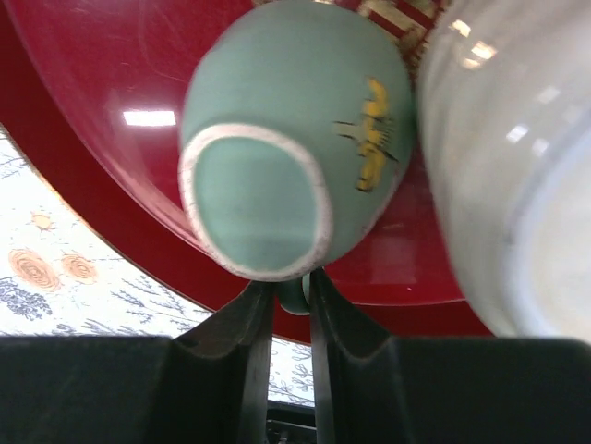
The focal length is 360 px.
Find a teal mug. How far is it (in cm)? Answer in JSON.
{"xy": [298, 127], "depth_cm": 8.6}
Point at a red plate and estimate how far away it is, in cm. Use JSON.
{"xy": [107, 57], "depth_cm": 14.8}
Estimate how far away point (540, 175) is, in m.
0.051
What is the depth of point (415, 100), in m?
0.112
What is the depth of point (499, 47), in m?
0.063
